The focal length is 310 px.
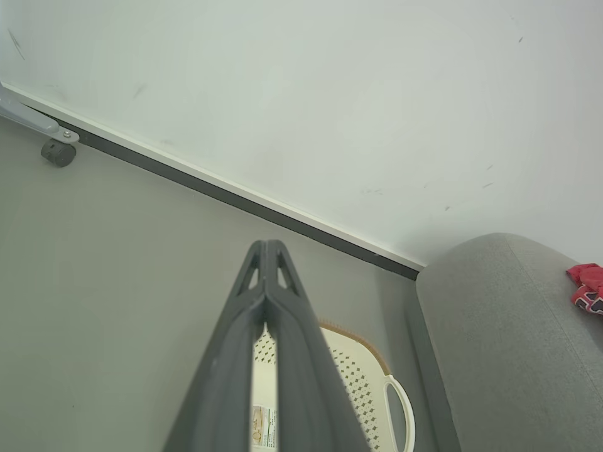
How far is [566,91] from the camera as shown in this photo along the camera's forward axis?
617mm

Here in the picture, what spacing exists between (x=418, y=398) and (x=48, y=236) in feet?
2.67

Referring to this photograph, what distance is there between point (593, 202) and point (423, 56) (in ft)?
1.86

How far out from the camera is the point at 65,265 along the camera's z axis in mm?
475

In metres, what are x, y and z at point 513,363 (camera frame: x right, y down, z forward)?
(0.338, 0.219, 0.503)

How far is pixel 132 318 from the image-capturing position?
0.48 meters

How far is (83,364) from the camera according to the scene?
0.40 metres

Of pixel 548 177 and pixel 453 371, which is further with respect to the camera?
pixel 548 177

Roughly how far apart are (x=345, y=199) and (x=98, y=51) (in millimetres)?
617

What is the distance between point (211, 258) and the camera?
0.65m

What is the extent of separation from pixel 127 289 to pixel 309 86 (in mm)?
517

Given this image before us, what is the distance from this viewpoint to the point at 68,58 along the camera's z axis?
55.8 centimetres

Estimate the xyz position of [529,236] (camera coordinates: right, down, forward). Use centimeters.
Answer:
(58.6, 2.9, 83.6)

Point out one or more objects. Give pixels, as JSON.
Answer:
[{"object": "small sticker", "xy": [263, 427]}]

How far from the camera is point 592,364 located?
0.45 meters

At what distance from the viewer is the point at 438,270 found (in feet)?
2.36

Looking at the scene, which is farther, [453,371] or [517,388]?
[453,371]

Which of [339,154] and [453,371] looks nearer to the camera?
[453,371]
